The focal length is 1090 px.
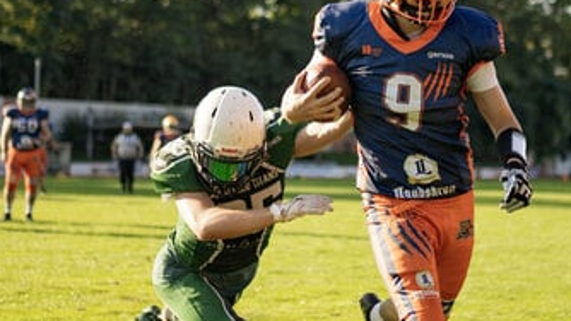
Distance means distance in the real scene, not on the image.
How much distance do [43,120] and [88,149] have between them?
138 ft

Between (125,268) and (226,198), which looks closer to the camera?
(226,198)

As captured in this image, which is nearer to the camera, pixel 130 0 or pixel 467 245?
pixel 467 245

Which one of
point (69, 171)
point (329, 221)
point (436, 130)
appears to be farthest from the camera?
point (69, 171)

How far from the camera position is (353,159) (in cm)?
7644

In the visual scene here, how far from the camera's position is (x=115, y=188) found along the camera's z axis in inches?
1643

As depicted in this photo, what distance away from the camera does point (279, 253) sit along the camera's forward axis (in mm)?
18401

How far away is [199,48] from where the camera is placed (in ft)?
250

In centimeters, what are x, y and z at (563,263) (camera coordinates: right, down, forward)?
(452, 168, 1755)

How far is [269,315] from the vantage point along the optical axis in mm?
11742

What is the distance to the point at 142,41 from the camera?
7530 cm

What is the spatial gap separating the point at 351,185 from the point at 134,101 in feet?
97.7

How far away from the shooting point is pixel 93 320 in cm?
1115

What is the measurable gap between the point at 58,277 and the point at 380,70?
352 inches

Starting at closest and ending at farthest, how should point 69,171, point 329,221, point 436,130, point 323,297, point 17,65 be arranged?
point 436,130 → point 323,297 → point 329,221 → point 69,171 → point 17,65

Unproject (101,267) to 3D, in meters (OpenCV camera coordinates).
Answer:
(-2.60, 1.51, 15.74)

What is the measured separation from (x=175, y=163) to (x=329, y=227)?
17.5 metres

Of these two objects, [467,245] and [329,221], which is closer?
[467,245]

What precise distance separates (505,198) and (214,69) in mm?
72611

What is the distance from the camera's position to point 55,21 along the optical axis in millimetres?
69711

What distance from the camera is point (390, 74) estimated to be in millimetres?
6480

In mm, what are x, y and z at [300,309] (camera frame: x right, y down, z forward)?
(167, 1653, 12146)

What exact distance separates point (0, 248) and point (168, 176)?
11.6 meters
